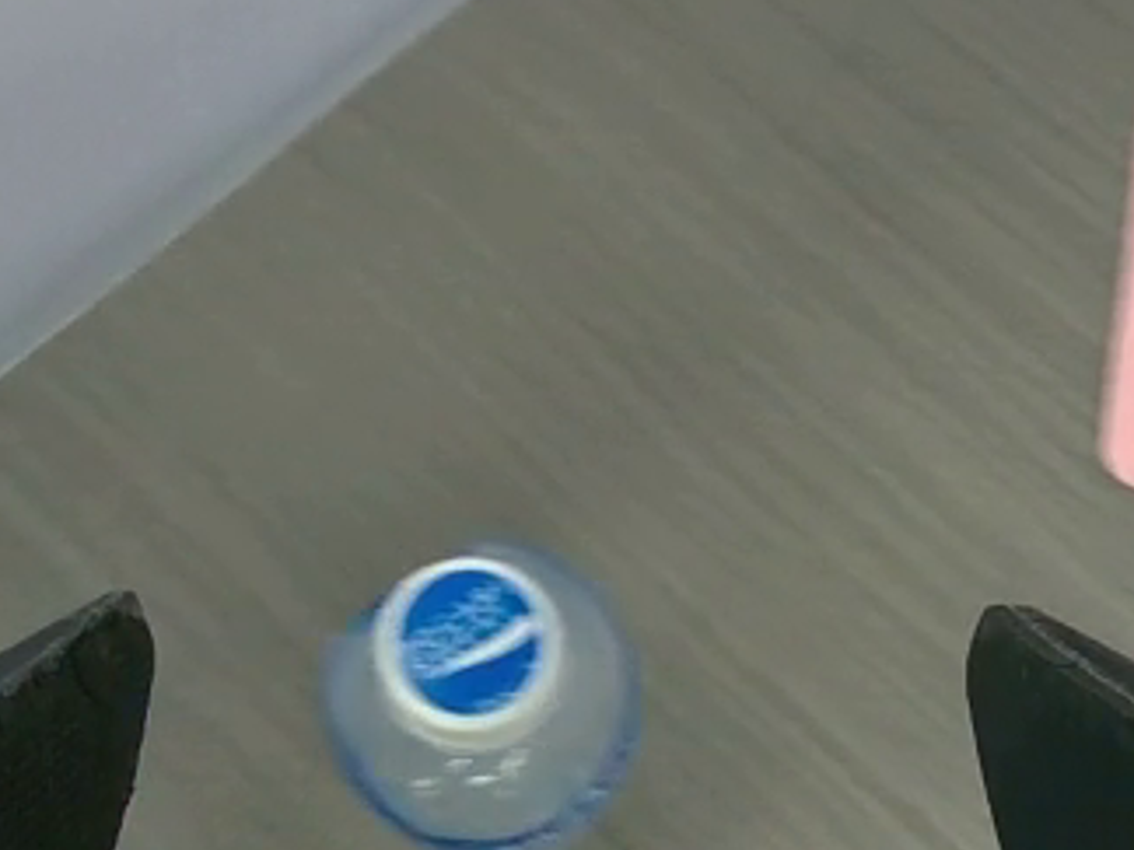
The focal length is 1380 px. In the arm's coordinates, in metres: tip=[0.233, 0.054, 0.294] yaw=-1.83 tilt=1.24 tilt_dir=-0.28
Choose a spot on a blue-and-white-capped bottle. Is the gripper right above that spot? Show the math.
Blue-and-white-capped bottle: at (484, 680)
Spot straight below the gripper: (541, 776)
Error right in the picture ≈ -0.009 m
Error up in the picture ≈ 0.012 m
Picture right, in the arm's axes = (cos(yaw), sin(yaw)) = (cos(-1.83), sin(-1.83)) = (-0.256, -0.967)
Picture up, in the arm's axes = (-sin(yaw), cos(yaw)) = (0.967, -0.256)
Move = error right * picture right + error up * picture up = -0.009 * (-0.256, -0.967) + 0.012 * (0.967, -0.256) = (0.014, 0.006) m
Target = tip + move = (0.233, 0.054) + (0.014, 0.006) = (0.247, 0.060) m
Length of the move = sqrt(0.014^2 + 0.006^2) = 0.015 m
Lined up (within 0.02 m)? 0.015 < 0.02, so yes
